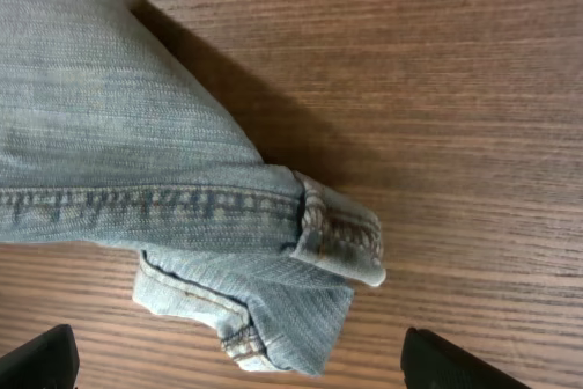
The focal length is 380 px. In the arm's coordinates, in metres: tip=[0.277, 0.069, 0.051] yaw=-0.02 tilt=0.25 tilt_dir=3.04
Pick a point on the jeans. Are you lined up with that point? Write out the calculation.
Jeans: at (59, 139)
Going straight down, the gripper lands at: (270, 281)
Offset right in the picture ≈ -0.068 m
Offset up in the picture ≈ 0.043 m
Picture right, in the arm's axes = (cos(yaw), sin(yaw)) = (cos(-0.02), sin(-0.02)) = (1.000, -0.020)
Picture up, in the arm's axes = (-sin(yaw), cos(yaw)) = (0.020, 1.000)
Move = offset right * picture right + offset up * picture up = -0.068 * (1.000, -0.020) + 0.043 * (0.020, 1.000) = (-0.067, 0.044) m
Goal = tip + move = (0.277, 0.069) + (-0.067, 0.044) = (0.210, 0.113) m
Distance to move = sqrt((-0.067)^2 + 0.044^2) = 0.080 m
Lined up (within 0.02 m)? 0.080 >= 0.02, so no
